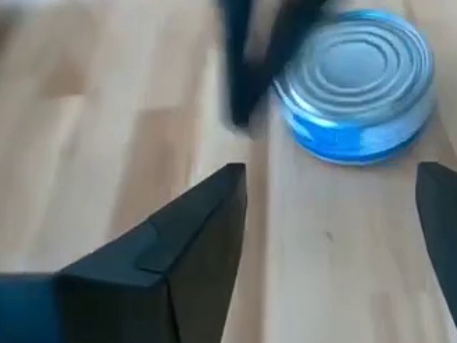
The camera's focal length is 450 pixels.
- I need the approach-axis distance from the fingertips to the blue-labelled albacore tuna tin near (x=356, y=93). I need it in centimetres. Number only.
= 10.8
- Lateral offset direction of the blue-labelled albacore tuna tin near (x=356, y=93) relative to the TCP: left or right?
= right
